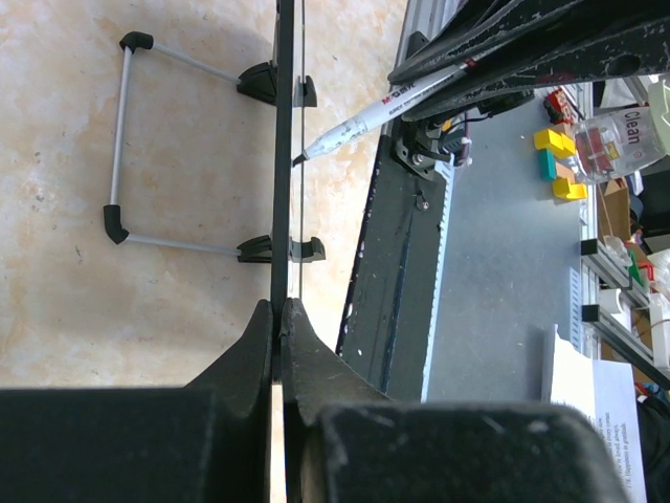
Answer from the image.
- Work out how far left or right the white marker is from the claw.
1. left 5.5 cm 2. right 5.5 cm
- 2. right 5.5 cm
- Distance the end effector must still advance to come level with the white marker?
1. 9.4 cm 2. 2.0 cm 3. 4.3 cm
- 1. 9.4 cm
